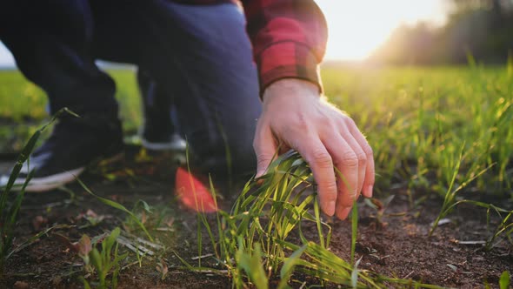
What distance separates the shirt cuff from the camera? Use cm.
66 cm
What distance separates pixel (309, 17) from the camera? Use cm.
74 cm
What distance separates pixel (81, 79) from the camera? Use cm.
97 cm
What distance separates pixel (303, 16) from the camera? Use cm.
74 cm
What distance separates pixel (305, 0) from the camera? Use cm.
75 cm
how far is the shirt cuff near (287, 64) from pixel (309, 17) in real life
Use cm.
12 cm
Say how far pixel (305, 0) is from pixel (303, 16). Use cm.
3 cm
